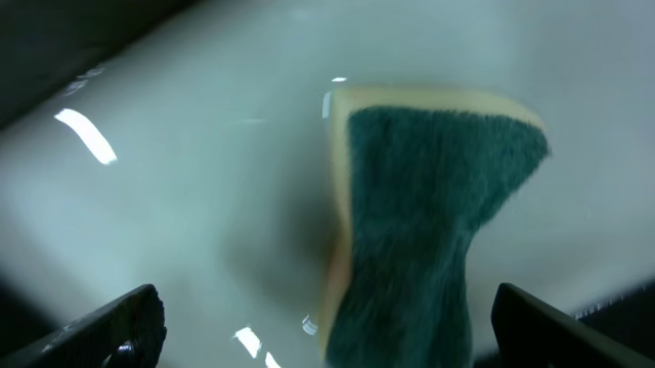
Q1. Is the tool tip left of the sponge at 440,148? Yes or no?
A1. yes

Q2. Where is the sponge at 440,148 vertically relative to where my hand is pointing, in the wrist camera image (meters)? No need to be exact.
A2. up 0.04

Q3. How far does the TCP still need to travel forward to reach the level of the sponge at 440,148 (meters)? No need to be exact. Digits only.
A3. 0.03

